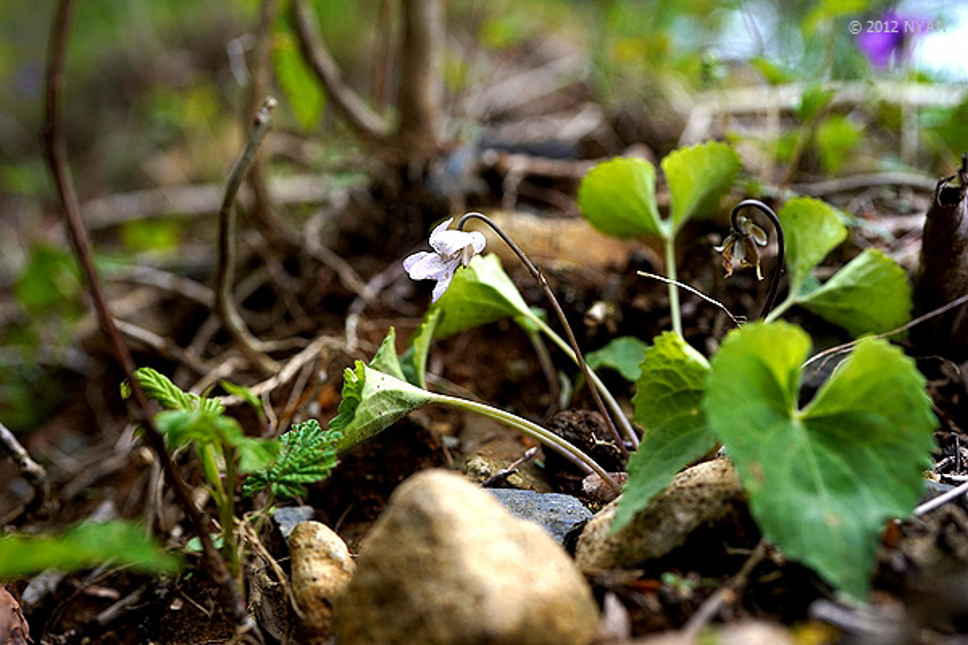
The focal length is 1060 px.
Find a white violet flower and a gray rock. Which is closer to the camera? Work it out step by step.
White violet flower: at (444, 257), depth ≈ 26.3 cm
Gray rock: at (662, 520), depth ≈ 23.0 cm
Compare the depths: 23.0 < 26.3
Answer: gray rock
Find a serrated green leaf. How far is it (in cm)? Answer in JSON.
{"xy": [823, 445], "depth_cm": 21.9}
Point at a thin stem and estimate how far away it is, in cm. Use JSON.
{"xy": [228, 249], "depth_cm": 32.9}
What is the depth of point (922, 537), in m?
0.219
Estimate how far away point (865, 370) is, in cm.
21.9
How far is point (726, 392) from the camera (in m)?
0.214
